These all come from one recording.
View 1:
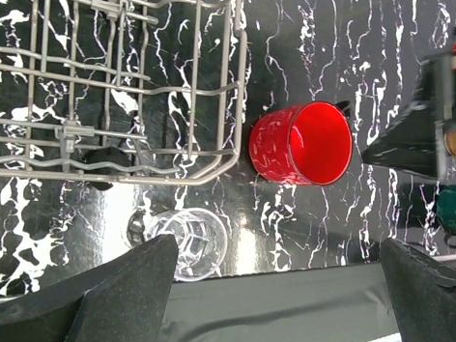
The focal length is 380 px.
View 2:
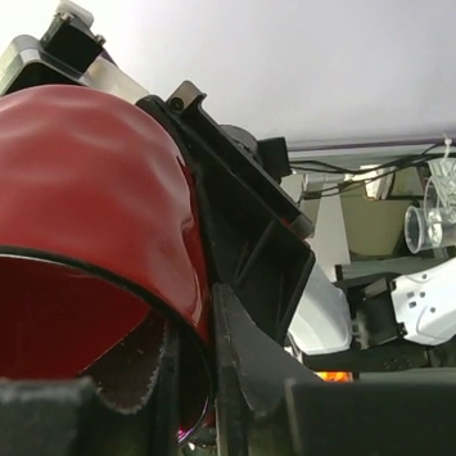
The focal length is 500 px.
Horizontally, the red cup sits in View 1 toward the right.
